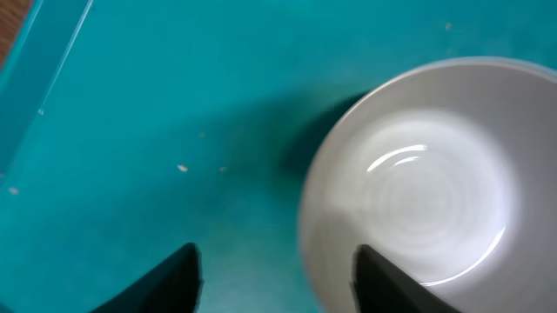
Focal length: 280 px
Calculate the distance from the spot at pixel <166, 171> to the small white bowl @ <427, 191>. [cm] Answer: 13.9 cm.
Depth of the small white bowl @ <427, 191> from the viewer in cm? Answer: 14.0 cm.
Roughly how far is the spot at pixel <190, 192> from the spot at pixel <237, 265> in the actual scene in cm? Answer: 4.9 cm.
Camera distance of the spot at pixel <488, 258> in cm? Answer: 13.7 cm.
Which has the lower depth value, the spot at pixel <166, 171> or the spot at pixel <433, 161>? Answer: The spot at pixel <433, 161>.
What distance is the spot at pixel <190, 192> from the camera at in cm? Answer: 15.9 cm.
The spot at pixel <184, 36> — depth in cm? Answer: 15.6 cm.
